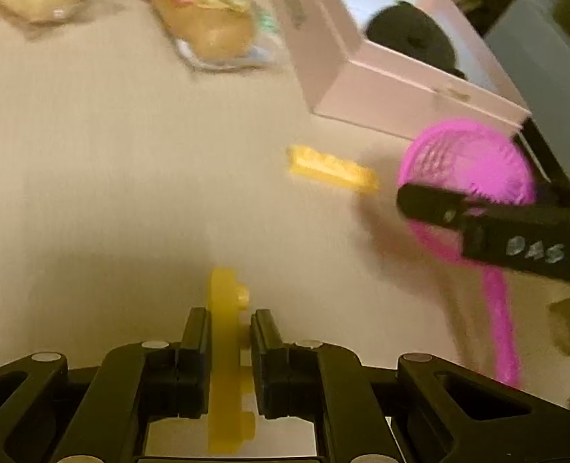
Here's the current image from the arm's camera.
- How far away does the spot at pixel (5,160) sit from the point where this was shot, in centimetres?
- 20.4 cm from the camera.
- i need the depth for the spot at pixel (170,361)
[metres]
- Roughly 0.101 m.
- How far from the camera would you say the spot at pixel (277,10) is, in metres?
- 0.399 m.
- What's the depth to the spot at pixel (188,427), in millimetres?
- That's 185 mm.
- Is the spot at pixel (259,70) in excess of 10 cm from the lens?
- Yes.
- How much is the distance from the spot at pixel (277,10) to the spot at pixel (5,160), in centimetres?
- 27.8 cm
